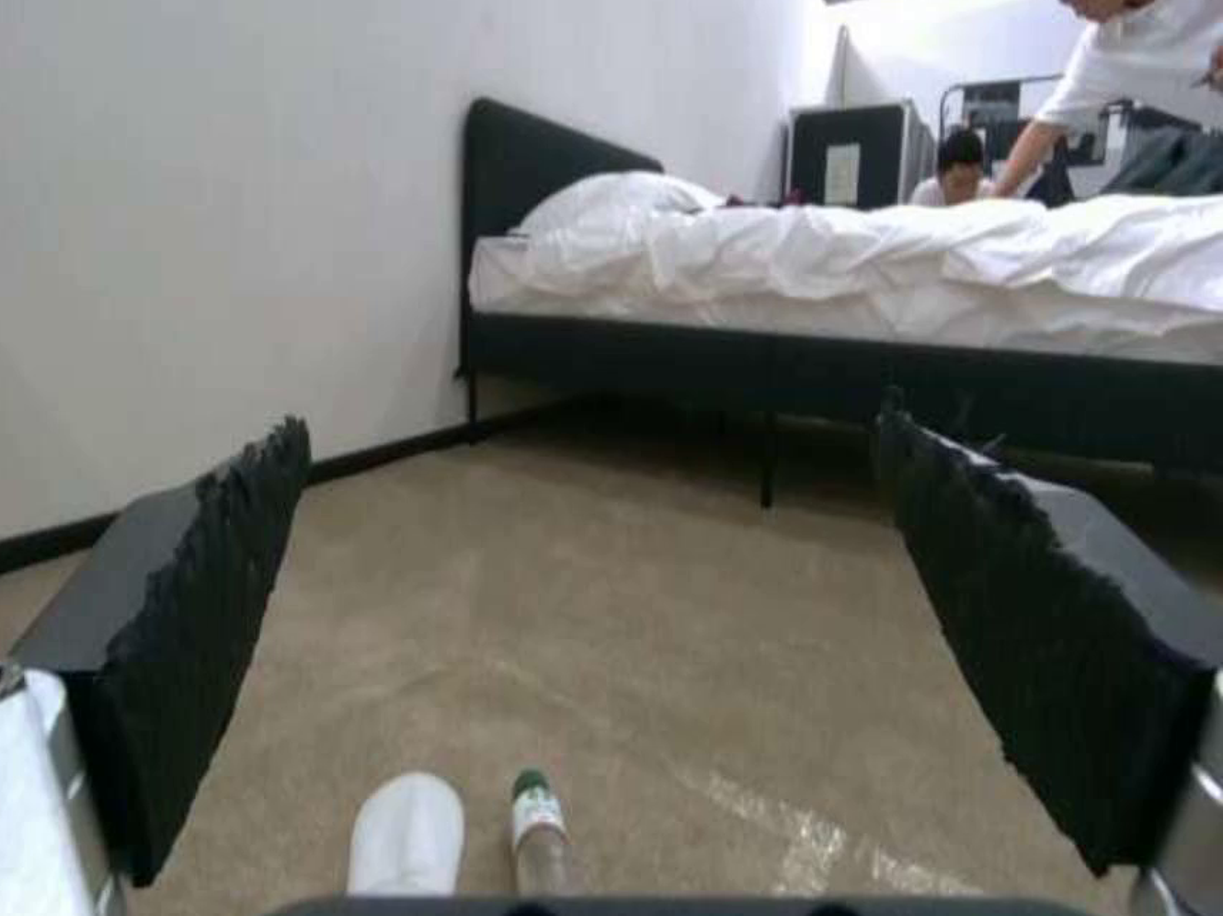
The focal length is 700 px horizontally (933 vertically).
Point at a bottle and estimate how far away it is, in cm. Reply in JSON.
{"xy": [545, 871], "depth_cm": 62.3}
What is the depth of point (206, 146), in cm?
153.9
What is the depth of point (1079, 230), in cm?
138.0
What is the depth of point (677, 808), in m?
0.766
